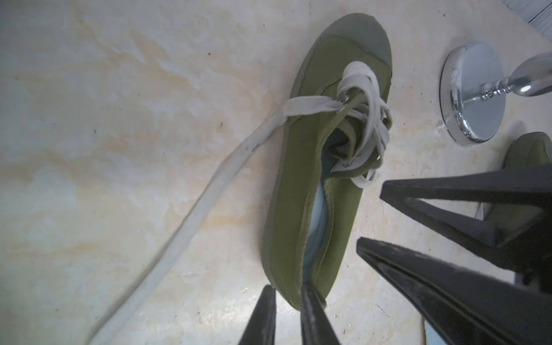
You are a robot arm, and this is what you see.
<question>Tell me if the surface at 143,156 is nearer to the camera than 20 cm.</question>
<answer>yes</answer>
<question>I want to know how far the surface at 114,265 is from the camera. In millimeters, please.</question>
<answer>approx. 143 mm</answer>
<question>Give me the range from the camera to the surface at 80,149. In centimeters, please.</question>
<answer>approx. 13.4 cm</answer>
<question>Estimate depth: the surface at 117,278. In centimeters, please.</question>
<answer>approx. 14.3 cm</answer>
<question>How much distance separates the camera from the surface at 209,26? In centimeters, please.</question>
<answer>approx. 16.5 cm</answer>
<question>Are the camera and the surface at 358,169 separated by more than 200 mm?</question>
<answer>no</answer>
